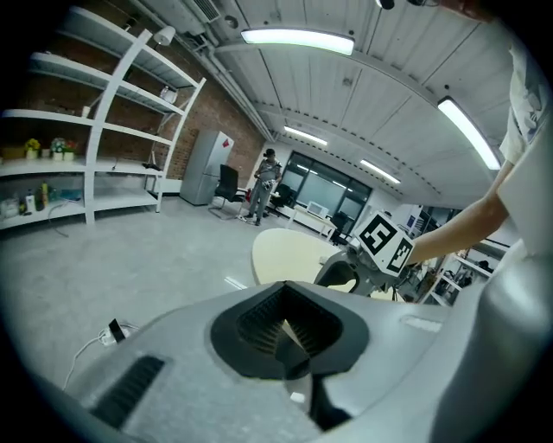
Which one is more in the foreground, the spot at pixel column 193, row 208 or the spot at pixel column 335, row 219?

The spot at pixel column 193, row 208 is closer.

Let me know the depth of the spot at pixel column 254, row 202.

I'd say 2.94 meters.

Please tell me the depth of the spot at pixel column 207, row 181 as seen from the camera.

Looks like 2.29 meters.

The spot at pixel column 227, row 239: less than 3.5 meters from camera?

Yes

